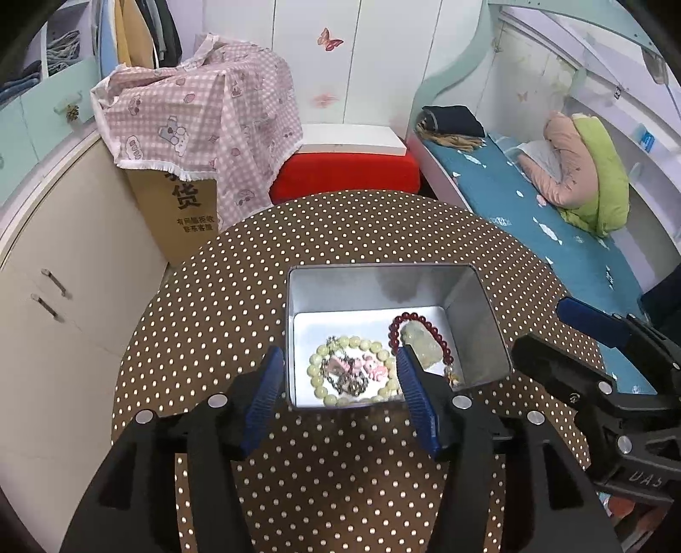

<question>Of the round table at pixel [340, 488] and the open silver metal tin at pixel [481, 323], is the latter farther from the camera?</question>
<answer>yes</answer>
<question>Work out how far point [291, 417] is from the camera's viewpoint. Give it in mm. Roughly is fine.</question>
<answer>184 millimeters</answer>
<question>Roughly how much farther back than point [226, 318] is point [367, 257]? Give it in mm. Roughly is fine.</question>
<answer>56 millimeters</answer>
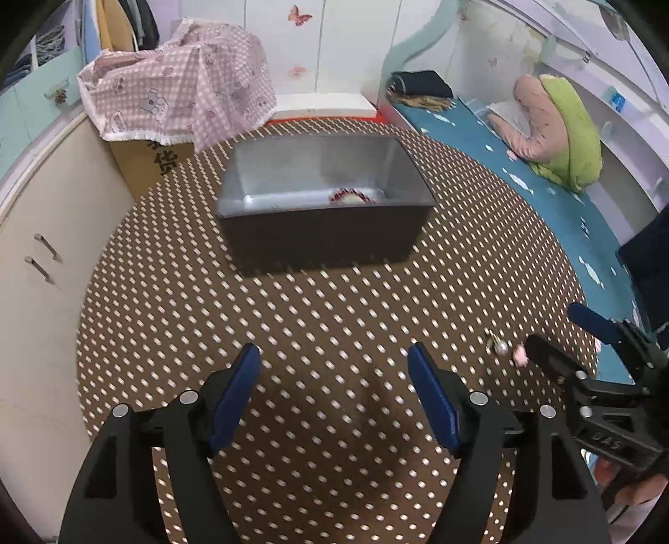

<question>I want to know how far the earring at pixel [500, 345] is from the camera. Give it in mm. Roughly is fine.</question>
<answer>176 millimeters</answer>
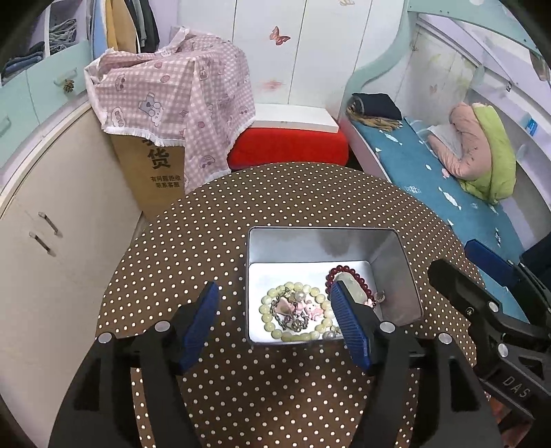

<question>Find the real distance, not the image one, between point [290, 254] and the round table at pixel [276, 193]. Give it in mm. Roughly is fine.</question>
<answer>117 millimeters</answer>
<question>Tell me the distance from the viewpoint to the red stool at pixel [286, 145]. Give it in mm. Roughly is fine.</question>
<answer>1187 millimeters</answer>
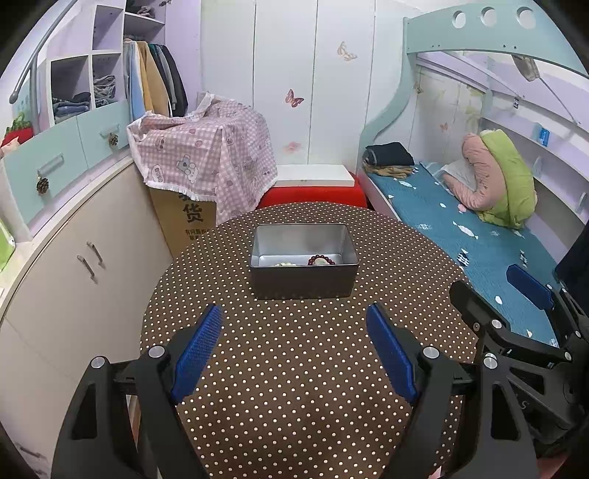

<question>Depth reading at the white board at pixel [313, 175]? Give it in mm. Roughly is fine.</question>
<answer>1494 millimeters</answer>
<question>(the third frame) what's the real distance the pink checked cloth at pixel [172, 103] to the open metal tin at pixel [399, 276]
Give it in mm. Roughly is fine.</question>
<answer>749 millimeters</answer>
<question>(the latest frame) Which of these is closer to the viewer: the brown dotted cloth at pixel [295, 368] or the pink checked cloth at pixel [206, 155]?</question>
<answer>the brown dotted cloth</answer>
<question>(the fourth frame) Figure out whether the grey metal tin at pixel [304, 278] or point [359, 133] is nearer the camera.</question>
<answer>the grey metal tin at pixel [304, 278]</answer>
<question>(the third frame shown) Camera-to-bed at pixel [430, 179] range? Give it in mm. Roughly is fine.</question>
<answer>910 millimeters</answer>
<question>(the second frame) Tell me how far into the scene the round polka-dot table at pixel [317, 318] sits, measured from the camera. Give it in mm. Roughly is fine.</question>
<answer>188 millimeters</answer>
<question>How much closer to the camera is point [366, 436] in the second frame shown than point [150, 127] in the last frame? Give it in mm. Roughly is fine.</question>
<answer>665 millimeters</answer>
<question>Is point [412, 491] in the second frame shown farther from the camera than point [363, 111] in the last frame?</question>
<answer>no</answer>
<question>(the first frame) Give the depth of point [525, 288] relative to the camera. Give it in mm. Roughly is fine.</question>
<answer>279 millimeters</answer>
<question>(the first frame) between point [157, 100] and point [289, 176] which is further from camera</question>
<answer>point [289, 176]</answer>
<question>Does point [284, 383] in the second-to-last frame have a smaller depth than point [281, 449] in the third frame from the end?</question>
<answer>no</answer>
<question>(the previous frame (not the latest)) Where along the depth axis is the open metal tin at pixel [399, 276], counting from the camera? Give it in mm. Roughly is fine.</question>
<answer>180 millimeters</answer>
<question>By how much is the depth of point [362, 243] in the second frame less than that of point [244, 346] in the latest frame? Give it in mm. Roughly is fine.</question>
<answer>87 millimeters</answer>
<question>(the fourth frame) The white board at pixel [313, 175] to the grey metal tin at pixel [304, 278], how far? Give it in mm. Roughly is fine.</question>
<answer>1308 millimeters</answer>
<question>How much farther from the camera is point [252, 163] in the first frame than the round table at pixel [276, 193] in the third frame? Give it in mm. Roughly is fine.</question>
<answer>365 millimeters</answer>
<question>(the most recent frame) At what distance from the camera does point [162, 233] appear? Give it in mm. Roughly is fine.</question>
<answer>1113 millimeters</answer>
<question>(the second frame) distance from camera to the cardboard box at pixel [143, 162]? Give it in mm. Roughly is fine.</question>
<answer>689 millimeters</answer>
